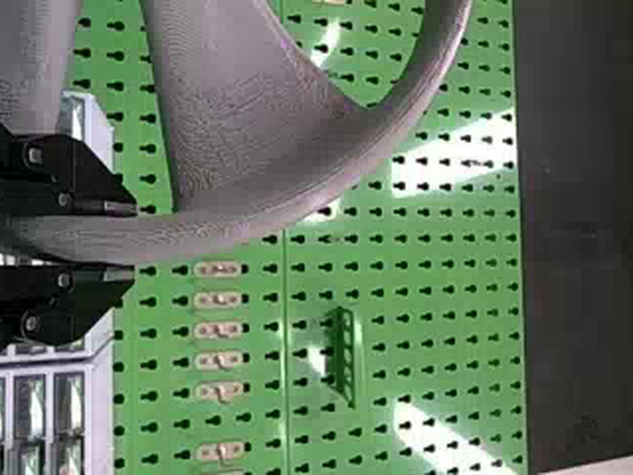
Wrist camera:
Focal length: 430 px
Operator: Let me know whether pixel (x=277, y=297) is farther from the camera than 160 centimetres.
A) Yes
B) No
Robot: B
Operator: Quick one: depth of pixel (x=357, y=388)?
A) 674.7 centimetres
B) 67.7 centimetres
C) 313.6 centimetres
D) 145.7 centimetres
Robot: B
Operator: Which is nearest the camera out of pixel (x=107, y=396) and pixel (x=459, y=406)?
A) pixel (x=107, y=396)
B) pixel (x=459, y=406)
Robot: A
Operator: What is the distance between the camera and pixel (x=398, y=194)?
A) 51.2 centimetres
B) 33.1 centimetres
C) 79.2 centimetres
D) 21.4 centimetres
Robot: C
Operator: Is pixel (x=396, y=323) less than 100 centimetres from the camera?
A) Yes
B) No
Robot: A
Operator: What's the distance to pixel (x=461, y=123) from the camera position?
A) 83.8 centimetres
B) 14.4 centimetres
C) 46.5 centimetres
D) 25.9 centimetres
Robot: A
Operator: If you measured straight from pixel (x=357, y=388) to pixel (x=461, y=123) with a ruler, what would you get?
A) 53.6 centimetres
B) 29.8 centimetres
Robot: A
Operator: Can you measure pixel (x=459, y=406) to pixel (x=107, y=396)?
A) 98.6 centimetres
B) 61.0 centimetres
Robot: B
